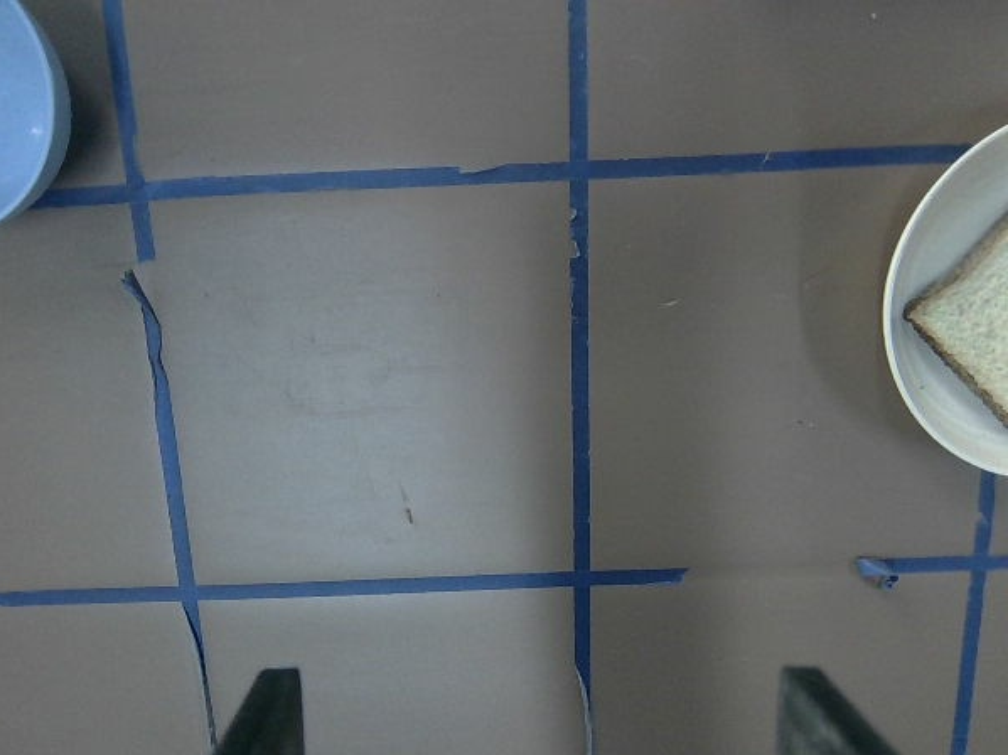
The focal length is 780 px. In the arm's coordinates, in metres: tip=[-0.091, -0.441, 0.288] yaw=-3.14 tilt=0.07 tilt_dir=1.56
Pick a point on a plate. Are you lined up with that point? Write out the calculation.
Plate: at (965, 201)
Where the gripper would land: (498, 416)
Offset right in the picture ≈ 0.250 m
Offset up in the picture ≈ 0.114 m
Picture right, in the arm's axes = (cos(yaw), sin(yaw)) = (cos(-3.14), sin(-3.14)) = (-1.000, -0.002)
Picture up, in the arm's axes = (-sin(yaw), cos(yaw)) = (0.002, -1.000)
Move = offset right × picture right + offset up × picture up = 0.250 × (-1.000, -0.002) + 0.114 × (0.002, -1.000) = (-0.250, -0.115) m
New position = tip + move = (-0.091, -0.441) + (-0.250, -0.115) = (-0.341, -0.556) m
Distance to move = √((-0.250)² + (-0.115)²) = 0.275 m
Lined up (within 0.02 m)? 0.275 ≥ 0.02, so no
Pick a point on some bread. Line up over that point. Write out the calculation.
Bread: at (961, 315)
Where the gripper would land: (498, 416)
Offset right in the picture ≈ 0.249 m
Offset up in the picture ≈ 0.054 m
Picture right, in the arm's axes = (cos(yaw), sin(yaw)) = (cos(-3.14), sin(-3.14)) = (-1.000, -0.002)
Picture up, in the arm's axes = (-sin(yaw), cos(yaw)) = (0.002, -1.000)
Move = offset right × picture right + offset up × picture up = 0.249 × (-1.000, -0.002) + 0.054 × (0.002, -1.000) = (-0.249, -0.054) m
New position = tip + move = (-0.091, -0.441) + (-0.249, -0.054) = (-0.340, -0.495) m
Distance to move = √((-0.249)² + (-0.054)²) = 0.255 m
Lined up to begin with (within 0.02 m)? 0.255 ≥ 0.02, so no
